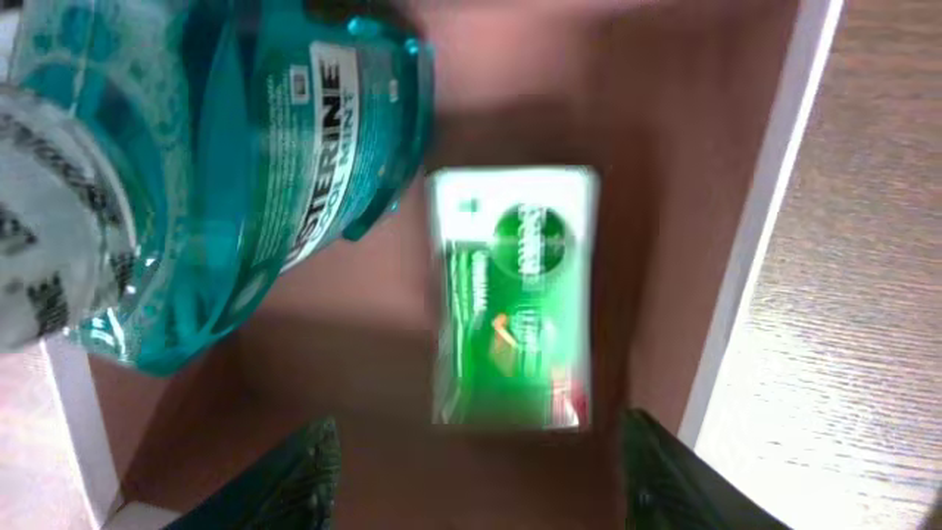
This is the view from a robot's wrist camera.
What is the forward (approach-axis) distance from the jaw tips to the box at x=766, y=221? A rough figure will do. 3 cm
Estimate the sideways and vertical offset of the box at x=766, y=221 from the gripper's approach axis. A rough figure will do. right by 7 cm and up by 4 cm
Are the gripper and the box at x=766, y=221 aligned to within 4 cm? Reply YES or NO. NO
